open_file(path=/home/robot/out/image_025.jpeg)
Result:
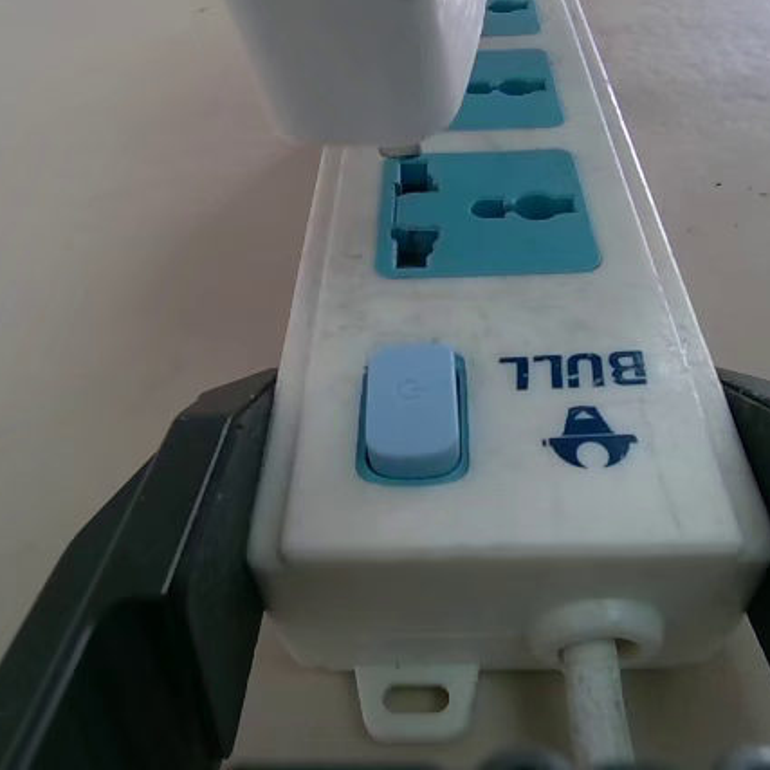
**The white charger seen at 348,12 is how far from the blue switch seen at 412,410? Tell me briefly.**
~4.3 centimeters

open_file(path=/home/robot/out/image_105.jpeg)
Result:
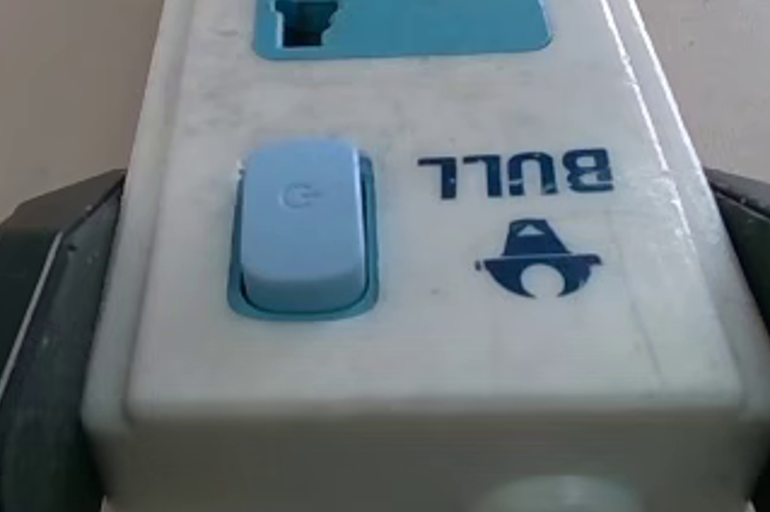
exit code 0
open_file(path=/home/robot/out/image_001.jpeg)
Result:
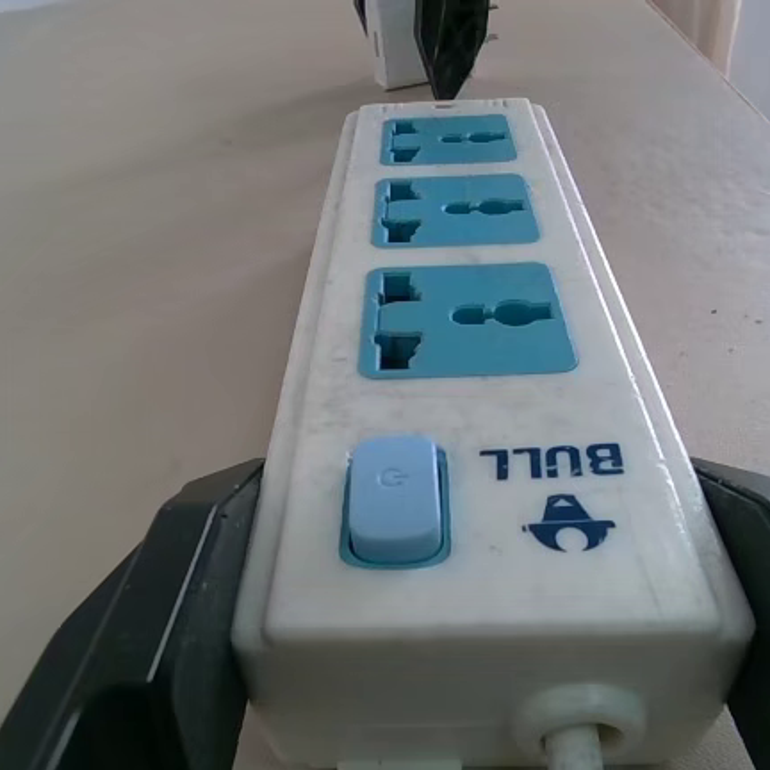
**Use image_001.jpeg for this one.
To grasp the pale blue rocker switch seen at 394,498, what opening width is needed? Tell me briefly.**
Close to 1.2 centimeters.

